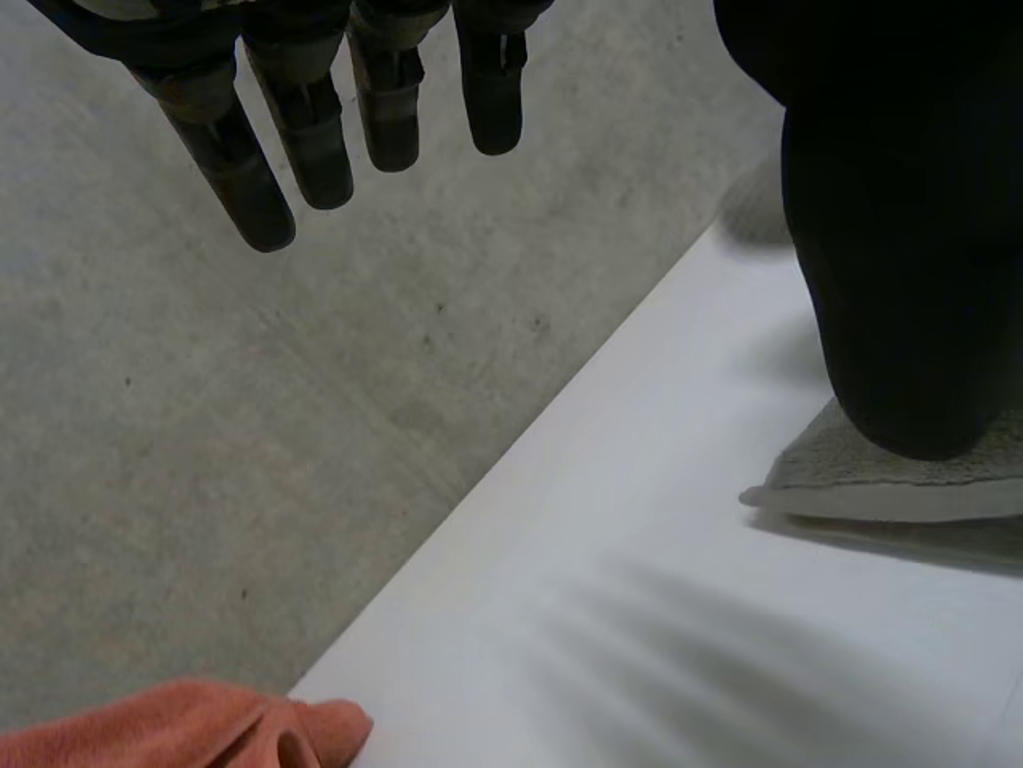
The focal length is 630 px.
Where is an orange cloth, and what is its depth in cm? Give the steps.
Location: (186, 724)
Endpoints: (45, 724), (371, 724)
Span in the image = 371 - 45 = 326 px
Real span ~ 18.9 cm
Distance from the camera = focal length * real span / span in the image = 630 * 18.9 / 326 = 36.5 cm
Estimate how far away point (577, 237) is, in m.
0.762
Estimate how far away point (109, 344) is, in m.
0.568
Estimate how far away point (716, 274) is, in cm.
66.7
